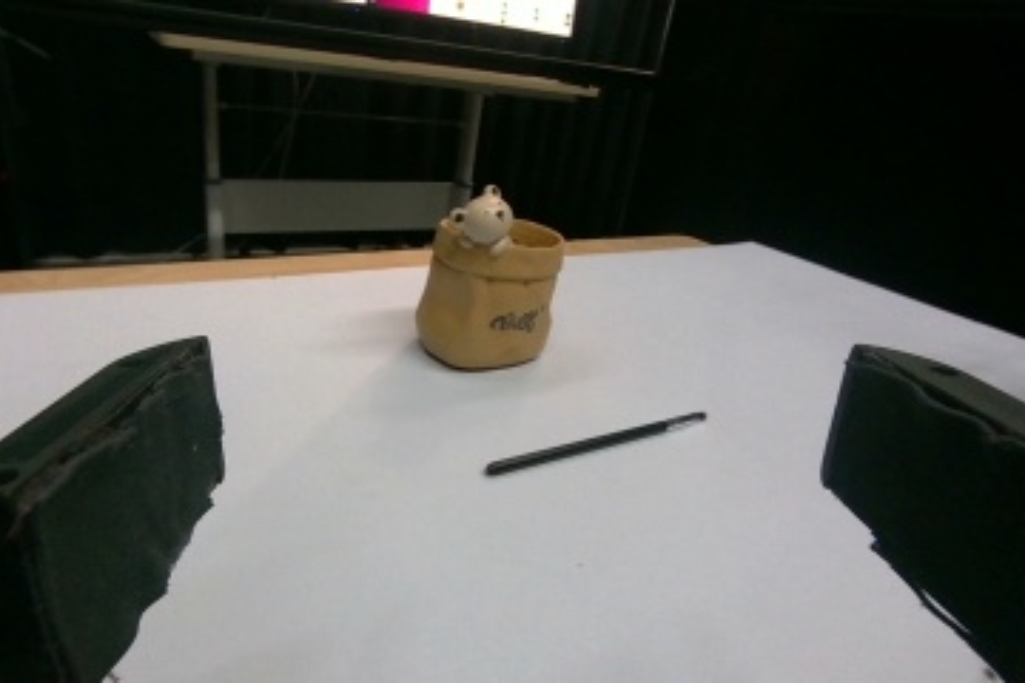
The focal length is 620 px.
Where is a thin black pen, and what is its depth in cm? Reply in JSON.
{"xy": [599, 442], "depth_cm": 31.4}
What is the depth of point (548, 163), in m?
2.146
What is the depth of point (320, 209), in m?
1.824
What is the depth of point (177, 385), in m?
0.078
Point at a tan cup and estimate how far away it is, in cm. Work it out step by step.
Position in the image: (482, 314)
Edges: (427, 282), (548, 304)
Span in the image = sqrt((548 - 427)^2 + (304 - 282)^2) = 123 px
Physical span ≈ 7.4 cm
Depth = focal length * physical span / span in the image = 620 * 7.4 / 123 = 37.3 cm
